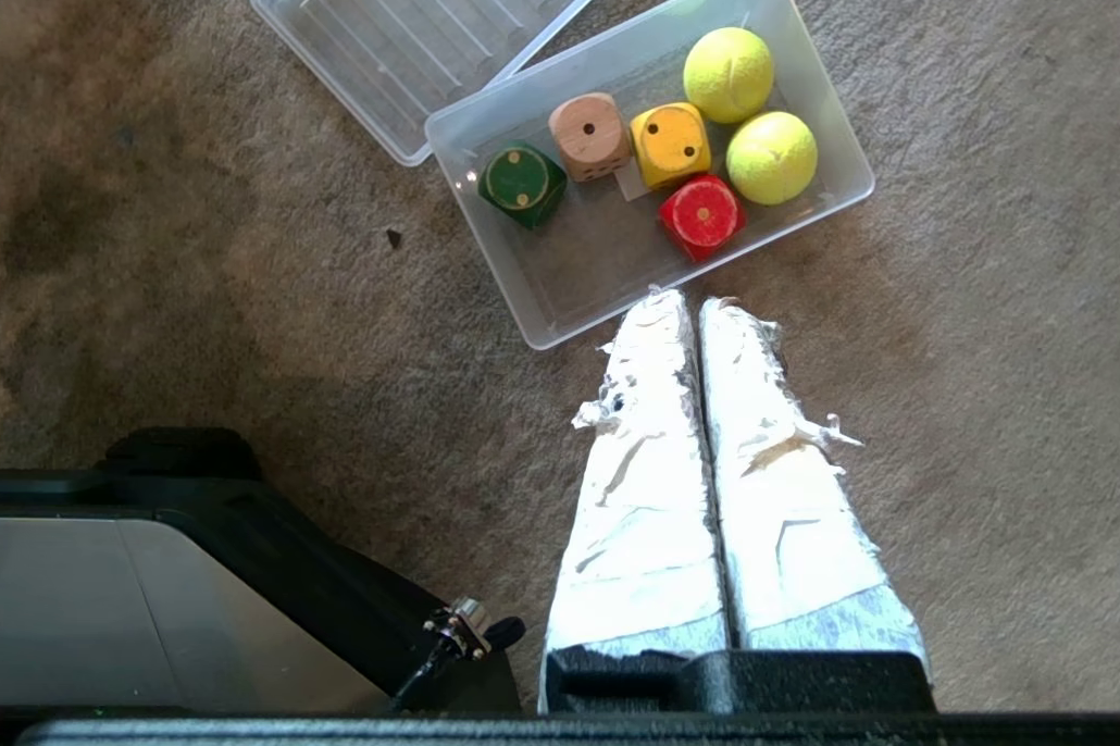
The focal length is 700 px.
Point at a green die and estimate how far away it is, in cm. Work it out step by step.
Location: (521, 181)
Edge pixels: (491, 160), (556, 206)
Span in the image = √((556 − 491)² + (206 − 160)²) = 80 px
Physical span ≈ 5.7 cm
Depth = focal length × physical span / span in the image = 700 × 5.7 / 80 = 49.9 cm
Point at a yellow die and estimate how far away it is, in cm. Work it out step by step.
Location: (666, 129)
Edge pixels: (661, 107), (680, 178)
Span in the image = √((680 − 661)² + (178 − 107)²) = 73 px
Physical span ≈ 5.3 cm
Depth = focal length × physical span / span in the image = 700 × 5.3 / 73 = 50.8 cm
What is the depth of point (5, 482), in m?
0.342
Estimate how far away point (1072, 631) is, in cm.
58.1
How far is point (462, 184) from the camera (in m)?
0.512
